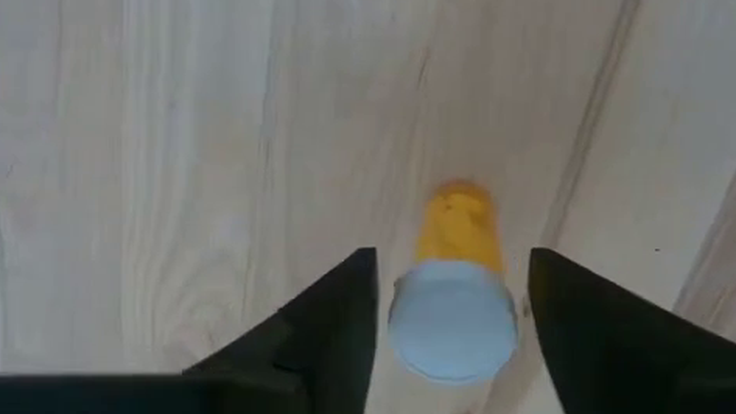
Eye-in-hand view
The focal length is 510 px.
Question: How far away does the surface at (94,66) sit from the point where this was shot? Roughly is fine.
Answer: 16 centimeters

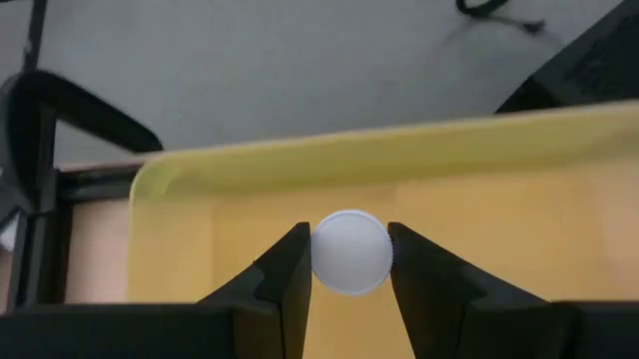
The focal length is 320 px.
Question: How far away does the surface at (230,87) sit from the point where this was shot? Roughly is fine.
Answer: 117 centimeters

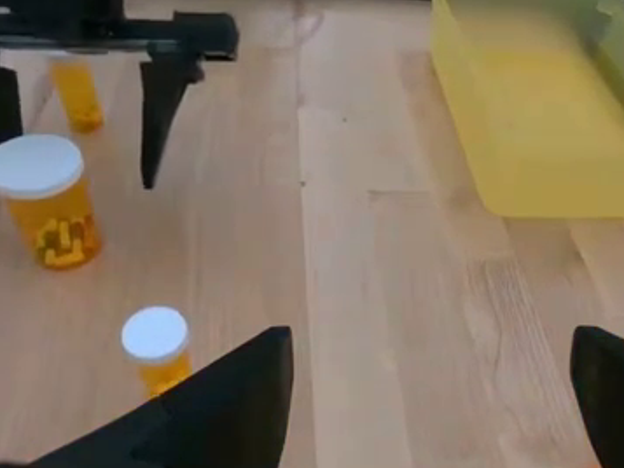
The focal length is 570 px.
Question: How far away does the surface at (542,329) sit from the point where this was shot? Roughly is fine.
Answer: 32 centimeters

